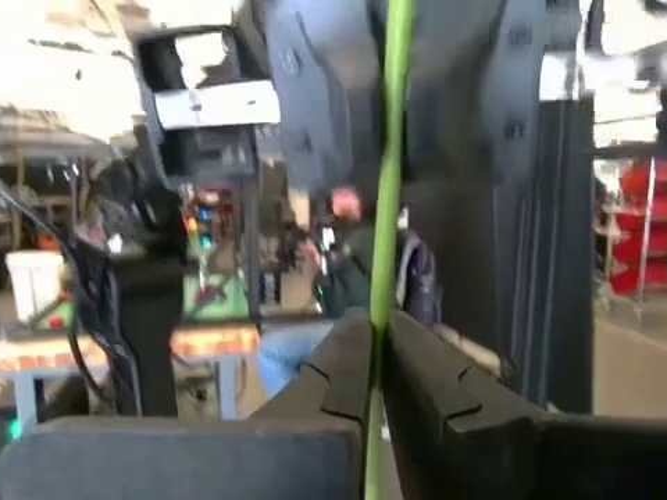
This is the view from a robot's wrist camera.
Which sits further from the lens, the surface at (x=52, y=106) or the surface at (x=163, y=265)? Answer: the surface at (x=52, y=106)
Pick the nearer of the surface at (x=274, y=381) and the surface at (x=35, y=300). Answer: the surface at (x=274, y=381)
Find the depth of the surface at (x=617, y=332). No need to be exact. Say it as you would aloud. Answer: three hundred ninety centimetres
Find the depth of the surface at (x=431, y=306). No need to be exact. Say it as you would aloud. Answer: two hundred one centimetres
